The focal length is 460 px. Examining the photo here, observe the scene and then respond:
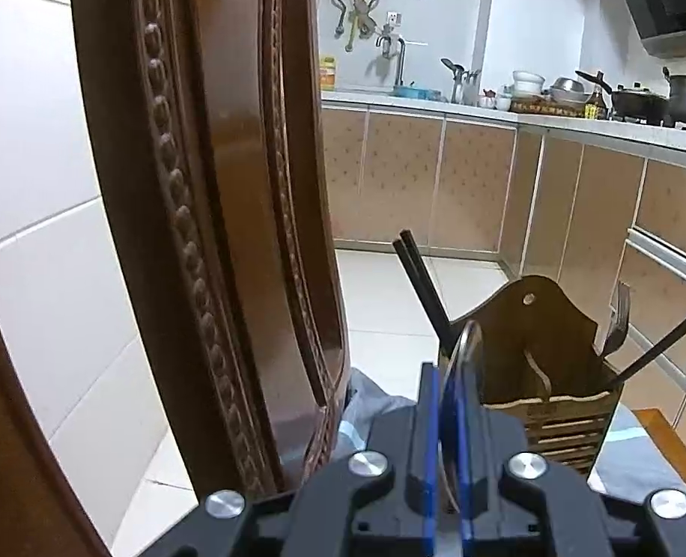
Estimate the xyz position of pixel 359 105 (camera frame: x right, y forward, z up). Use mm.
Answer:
(58, 2108, 829)

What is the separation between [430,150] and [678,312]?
5.093ft

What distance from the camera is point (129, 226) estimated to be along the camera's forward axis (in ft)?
0.51

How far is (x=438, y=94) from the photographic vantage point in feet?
7.16

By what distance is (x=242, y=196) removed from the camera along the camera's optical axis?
228 millimetres

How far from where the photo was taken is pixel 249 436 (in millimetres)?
205

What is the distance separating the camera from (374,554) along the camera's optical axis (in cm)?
7.0

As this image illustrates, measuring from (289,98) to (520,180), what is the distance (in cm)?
187.9

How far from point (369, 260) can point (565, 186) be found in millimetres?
1025

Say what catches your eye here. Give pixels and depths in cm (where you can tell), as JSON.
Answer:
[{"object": "brown wooden utensil holder", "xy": [546, 373]}, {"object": "metal spoon", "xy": [465, 358]}, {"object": "fork", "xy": [618, 321], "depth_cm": 32.7}]

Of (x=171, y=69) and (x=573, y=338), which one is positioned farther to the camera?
(x=573, y=338)

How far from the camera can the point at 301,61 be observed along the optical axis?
0.36 meters

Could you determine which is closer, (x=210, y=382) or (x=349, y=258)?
(x=210, y=382)

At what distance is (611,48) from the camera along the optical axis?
182.8 cm

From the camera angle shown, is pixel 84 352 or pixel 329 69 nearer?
pixel 84 352

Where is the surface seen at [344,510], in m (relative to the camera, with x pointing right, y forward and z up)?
(-0.001, 0.071, -0.039)

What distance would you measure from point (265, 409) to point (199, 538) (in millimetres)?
166

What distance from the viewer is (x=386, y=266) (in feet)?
7.21
